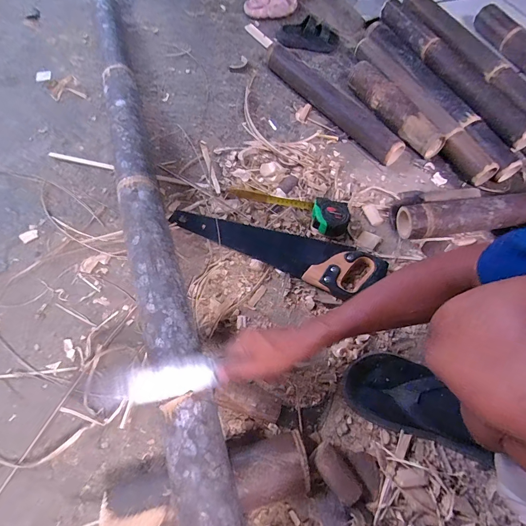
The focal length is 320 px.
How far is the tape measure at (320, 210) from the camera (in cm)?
70.4
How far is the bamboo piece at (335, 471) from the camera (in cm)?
47.3
